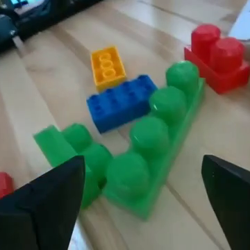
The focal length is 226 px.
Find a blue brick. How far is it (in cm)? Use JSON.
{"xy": [119, 103], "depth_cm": 19.5}
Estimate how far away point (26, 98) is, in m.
0.276
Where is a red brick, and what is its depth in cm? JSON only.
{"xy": [219, 53], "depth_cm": 19.0}
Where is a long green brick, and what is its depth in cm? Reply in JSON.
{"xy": [156, 149], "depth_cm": 15.1}
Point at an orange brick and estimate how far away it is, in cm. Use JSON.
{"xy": [107, 67], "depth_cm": 23.6}
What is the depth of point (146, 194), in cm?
14.0
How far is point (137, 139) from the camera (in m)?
0.153
